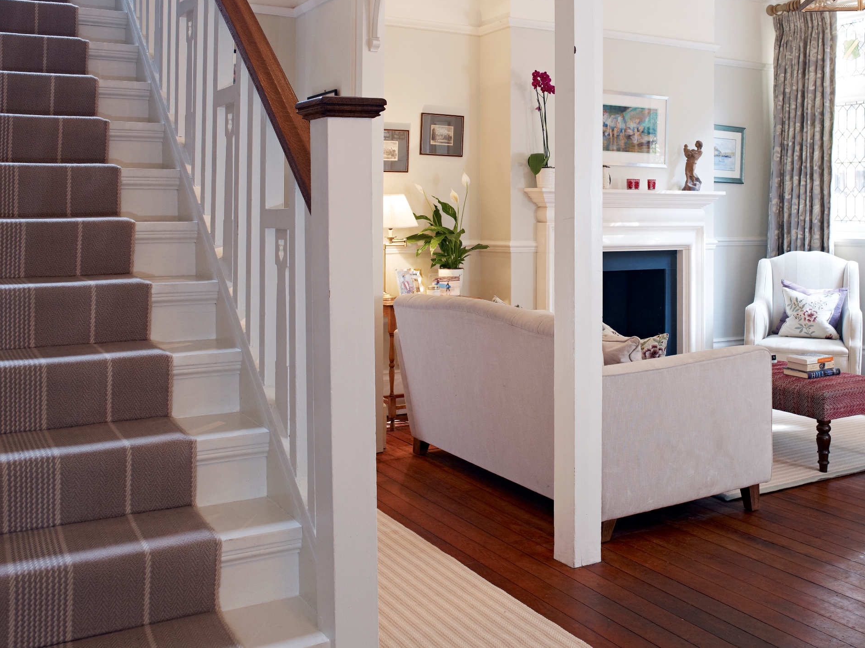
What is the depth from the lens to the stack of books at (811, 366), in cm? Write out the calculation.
Edges: (783, 370), (840, 370)
Real size across the view ≈ 29.8 cm
Size in pixels = 840 - 783 = 57 px
Focal length ≈ 900 px
Distance = focal length * real size / size in pixels = 900 * 29.8 / 57 = 470.5 cm
